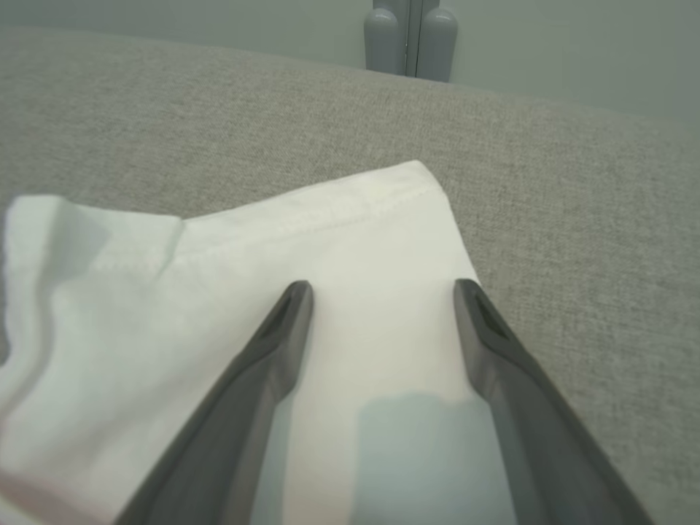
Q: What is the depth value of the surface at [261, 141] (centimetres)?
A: 13.1
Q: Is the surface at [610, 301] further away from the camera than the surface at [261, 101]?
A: no
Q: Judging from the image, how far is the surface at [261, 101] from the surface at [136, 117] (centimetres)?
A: 4.8
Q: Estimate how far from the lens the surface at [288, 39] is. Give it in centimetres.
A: 41.1
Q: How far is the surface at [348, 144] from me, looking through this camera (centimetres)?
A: 12.9
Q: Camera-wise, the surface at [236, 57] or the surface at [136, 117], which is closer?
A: surface at [136, 117]
